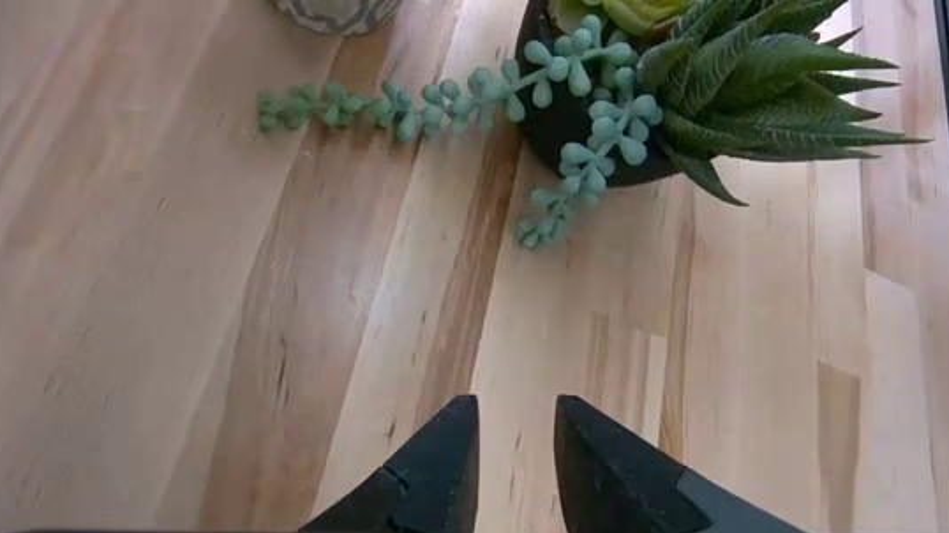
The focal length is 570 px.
Before approaching the plant at (x=743, y=82), the arm must first move 7 centimeters right and 7 centimeters up.
The TCP must translate sideways to align with the dark pot at (x=556, y=124), by 2 centimeters right.
As far as I can tell, the dark pot at (x=556, y=124) is 22 centimeters from the camera.
In the wrist view, the vertical jog that puts the tool tip in line with the dark pot at (x=556, y=124) is 5 centimeters up.
The forward offset of the plant at (x=743, y=82) from the gripper's fingertips along the tool axis is 10 centimeters.
